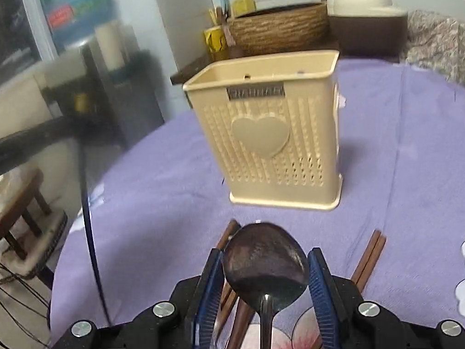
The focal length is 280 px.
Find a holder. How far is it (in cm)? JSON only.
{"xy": [278, 136], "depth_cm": 25.6}
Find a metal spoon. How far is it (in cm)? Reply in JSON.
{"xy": [265, 260], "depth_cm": 10.9}
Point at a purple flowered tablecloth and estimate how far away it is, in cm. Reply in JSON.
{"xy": [448, 173], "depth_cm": 29.9}
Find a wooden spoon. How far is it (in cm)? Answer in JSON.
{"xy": [239, 329], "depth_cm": 21.4}
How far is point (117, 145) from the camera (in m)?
0.979
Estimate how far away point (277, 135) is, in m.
0.257
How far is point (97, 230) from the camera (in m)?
0.356
